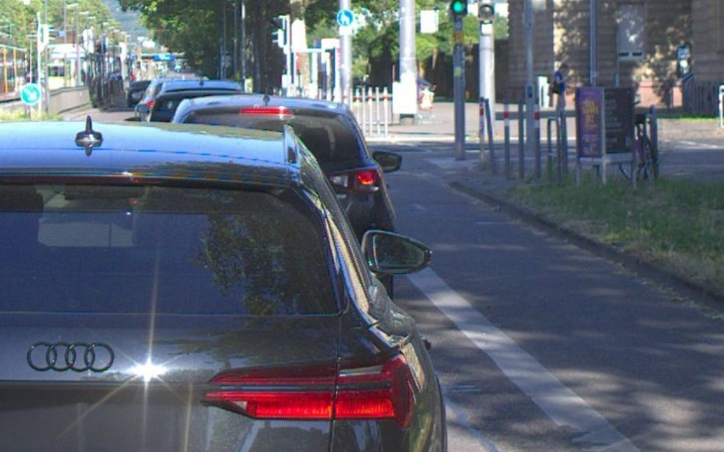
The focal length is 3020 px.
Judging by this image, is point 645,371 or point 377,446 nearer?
point 377,446

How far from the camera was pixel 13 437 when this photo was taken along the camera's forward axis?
689cm

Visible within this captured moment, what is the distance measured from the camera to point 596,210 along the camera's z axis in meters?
31.6

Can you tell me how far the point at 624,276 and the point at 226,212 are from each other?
17438 mm

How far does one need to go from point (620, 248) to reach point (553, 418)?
13047 mm

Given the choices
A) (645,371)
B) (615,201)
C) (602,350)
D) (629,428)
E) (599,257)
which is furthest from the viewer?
(615,201)

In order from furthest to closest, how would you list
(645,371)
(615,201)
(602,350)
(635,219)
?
(615,201) → (635,219) → (602,350) → (645,371)

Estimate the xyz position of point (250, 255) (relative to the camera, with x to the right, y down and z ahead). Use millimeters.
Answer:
(-263, 67, 7096)

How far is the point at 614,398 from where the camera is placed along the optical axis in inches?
606

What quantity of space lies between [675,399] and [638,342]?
3.43 metres

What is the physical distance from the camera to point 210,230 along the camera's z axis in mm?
7045

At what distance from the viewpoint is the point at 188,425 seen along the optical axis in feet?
22.7

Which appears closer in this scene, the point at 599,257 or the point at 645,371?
the point at 645,371

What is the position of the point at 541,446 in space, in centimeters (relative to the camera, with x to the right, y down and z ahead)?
(79, 97, 1352)

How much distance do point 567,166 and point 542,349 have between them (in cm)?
2104

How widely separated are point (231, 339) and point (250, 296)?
0.15 metres

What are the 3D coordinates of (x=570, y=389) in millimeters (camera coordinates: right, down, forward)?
(1085, 841, 15874)

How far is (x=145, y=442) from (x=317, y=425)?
16.5 inches

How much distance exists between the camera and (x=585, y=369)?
55.4 ft

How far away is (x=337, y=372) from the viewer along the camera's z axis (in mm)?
6921

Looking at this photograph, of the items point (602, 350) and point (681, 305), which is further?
point (681, 305)

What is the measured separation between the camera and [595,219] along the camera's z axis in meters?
30.2

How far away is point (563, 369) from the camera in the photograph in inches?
664
